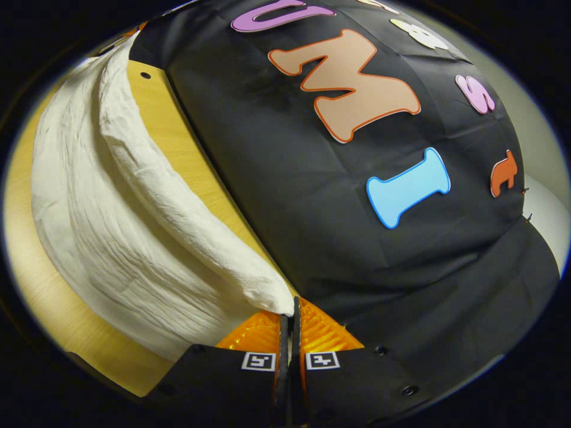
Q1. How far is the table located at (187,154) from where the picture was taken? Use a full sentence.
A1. The distance between the lens and the table located at (187,154) is 17.0 inches.

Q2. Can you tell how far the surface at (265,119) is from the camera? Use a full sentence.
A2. From the viewpoint of this photo, the surface at (265,119) is 18.3 inches away.

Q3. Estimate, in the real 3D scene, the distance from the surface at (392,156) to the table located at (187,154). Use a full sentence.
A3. Taking depth into account, the surface at (392,156) and the table located at (187,154) are 20.8 inches apart.

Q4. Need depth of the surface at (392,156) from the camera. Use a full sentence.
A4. From the viewpoint of this photo, the surface at (392,156) is 15.9 inches away.

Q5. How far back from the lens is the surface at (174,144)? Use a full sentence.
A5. The surface at (174,144) sits 15.6 inches from the camera.

